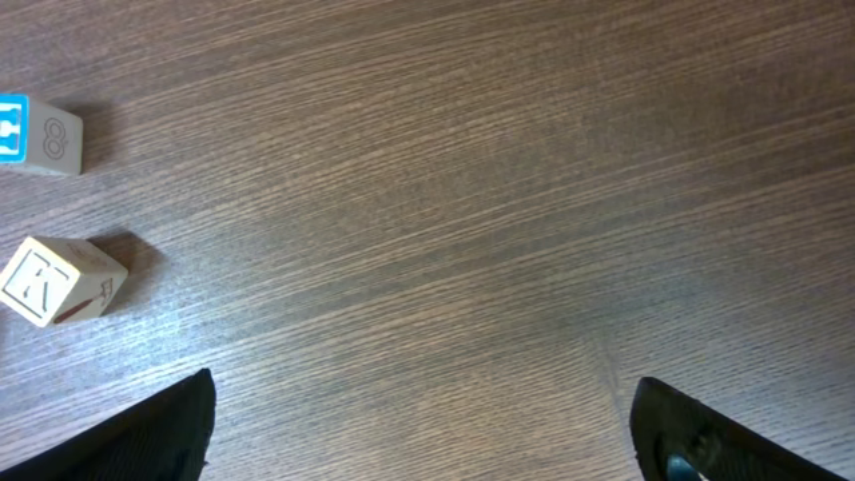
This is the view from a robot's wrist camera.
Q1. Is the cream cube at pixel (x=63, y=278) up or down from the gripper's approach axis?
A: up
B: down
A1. B

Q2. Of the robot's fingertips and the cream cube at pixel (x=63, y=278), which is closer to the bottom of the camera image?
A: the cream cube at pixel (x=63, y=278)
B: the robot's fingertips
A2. B

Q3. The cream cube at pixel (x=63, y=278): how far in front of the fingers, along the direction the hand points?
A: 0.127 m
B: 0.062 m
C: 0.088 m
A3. C

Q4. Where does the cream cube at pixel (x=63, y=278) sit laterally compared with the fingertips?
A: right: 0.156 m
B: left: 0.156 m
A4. B

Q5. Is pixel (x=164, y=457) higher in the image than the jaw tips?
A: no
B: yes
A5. A

